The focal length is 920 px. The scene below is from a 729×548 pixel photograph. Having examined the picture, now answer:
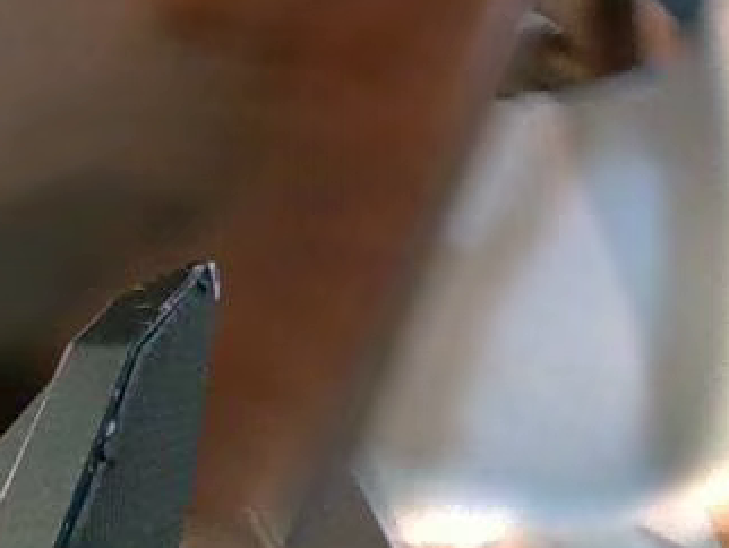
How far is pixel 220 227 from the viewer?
336mm

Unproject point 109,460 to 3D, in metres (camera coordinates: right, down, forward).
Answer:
(-0.021, 0.015, 0.080)

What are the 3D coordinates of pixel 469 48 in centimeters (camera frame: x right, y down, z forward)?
(4.6, -9.9, 38.9)

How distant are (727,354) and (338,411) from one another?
32.3 centimetres

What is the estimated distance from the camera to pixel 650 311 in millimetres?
618

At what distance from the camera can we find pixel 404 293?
1.049ft

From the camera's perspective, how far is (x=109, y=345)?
90 millimetres

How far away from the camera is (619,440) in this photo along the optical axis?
21.93 inches

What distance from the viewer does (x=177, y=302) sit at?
9.9cm

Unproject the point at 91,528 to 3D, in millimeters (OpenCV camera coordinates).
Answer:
(-21, 20, 76)

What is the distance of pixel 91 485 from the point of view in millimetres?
77

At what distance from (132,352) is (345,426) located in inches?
8.57

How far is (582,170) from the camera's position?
75.1 cm

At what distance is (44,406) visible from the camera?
8.5cm

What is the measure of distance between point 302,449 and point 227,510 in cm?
2.7
